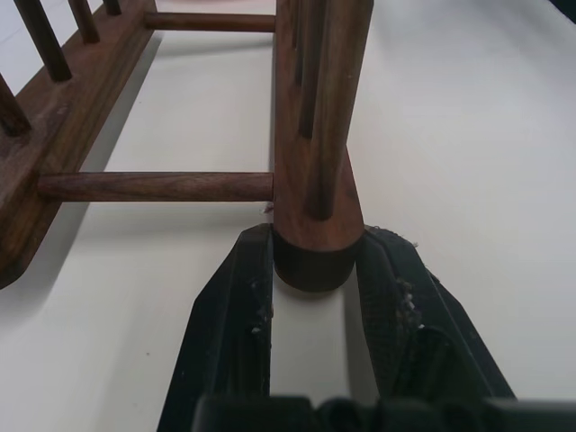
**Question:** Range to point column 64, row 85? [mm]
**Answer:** 143mm

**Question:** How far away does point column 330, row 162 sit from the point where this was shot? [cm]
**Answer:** 8.1cm

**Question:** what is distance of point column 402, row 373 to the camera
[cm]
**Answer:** 6.8cm

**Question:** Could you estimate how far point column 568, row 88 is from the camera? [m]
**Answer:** 0.177m

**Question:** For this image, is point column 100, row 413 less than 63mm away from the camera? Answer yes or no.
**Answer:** No

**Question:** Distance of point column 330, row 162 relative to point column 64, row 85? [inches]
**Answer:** 4.9in

